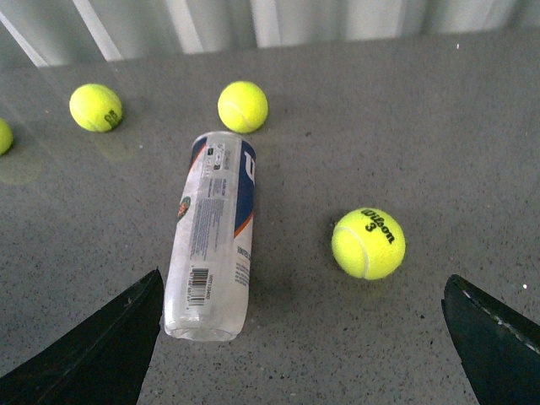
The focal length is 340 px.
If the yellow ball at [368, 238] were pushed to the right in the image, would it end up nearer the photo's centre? no
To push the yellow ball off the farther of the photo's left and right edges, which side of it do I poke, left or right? right
